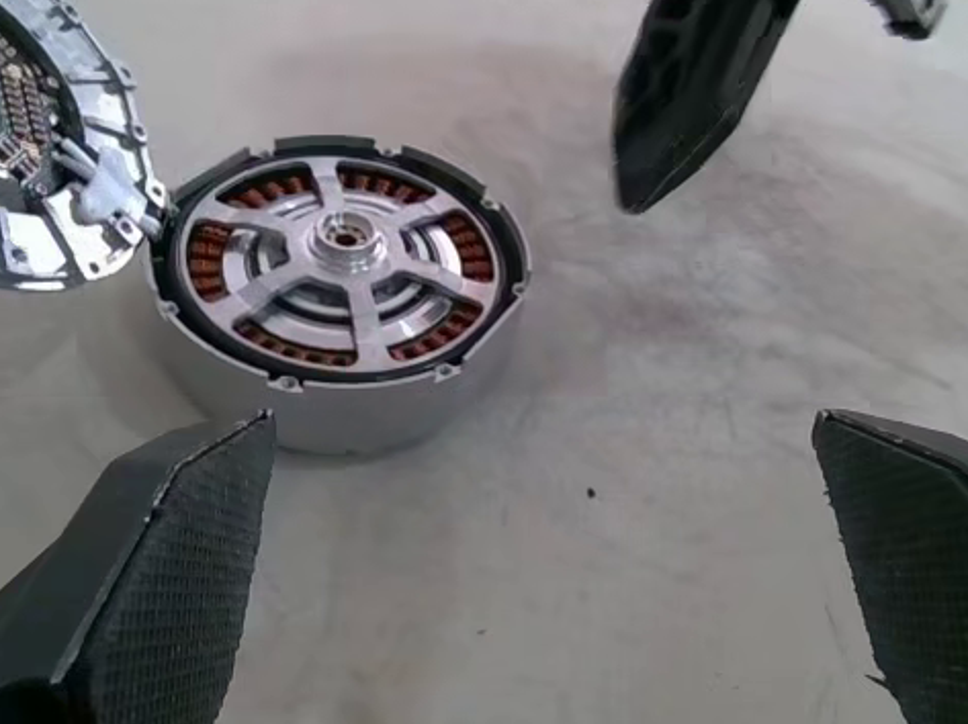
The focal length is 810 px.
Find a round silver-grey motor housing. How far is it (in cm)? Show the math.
Pixel: (342, 281)
Edge pixels: (158, 295), (524, 295)
Size in the image = 524 - 158 = 366 px
Actual size ~ 9.2 cm
Distance from the camera = focal length * actual size / size in the image = 810 * 9.2 / 366 = 20.4 cm
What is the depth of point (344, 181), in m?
0.23
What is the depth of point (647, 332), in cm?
25.3
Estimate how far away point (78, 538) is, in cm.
6.7
